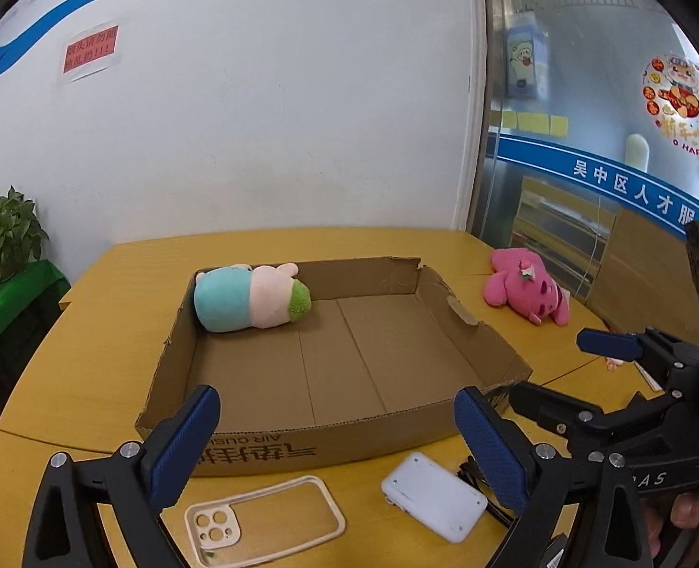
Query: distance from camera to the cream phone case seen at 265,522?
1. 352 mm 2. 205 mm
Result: 2
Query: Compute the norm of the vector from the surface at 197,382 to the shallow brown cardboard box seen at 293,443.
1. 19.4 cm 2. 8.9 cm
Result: 1
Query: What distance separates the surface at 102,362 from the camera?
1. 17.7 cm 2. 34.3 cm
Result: 2
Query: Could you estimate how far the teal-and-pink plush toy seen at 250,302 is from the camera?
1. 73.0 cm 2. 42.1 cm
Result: 2
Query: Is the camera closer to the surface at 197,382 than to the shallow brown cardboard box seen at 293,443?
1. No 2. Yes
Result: 1
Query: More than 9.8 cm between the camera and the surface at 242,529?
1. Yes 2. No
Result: 1
